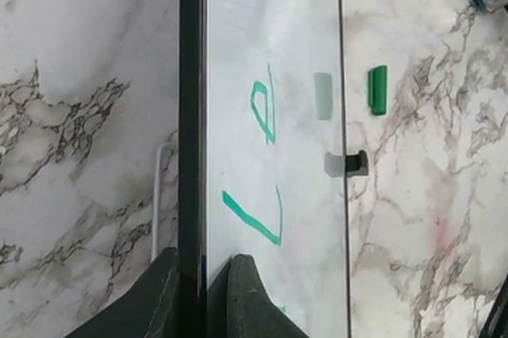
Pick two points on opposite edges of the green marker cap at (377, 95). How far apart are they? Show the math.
Physical size ≈ 4.1 cm
Edges: (377, 67), (377, 115)
Size in pixels = 115 − 67 = 48 px
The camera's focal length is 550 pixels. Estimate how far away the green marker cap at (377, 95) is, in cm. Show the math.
Depth = focal length × physical size ÷ size in pixels = 550 × 4.1 ÷ 48 = 47.0 cm
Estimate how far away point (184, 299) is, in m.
0.120
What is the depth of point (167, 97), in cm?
36.1
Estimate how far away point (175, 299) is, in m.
0.112
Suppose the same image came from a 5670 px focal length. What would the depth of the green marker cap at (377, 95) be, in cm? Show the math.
Depth = focal length × physical size ÷ size in pixels = 5670 × 4.1 ÷ 48 = 484.3 cm
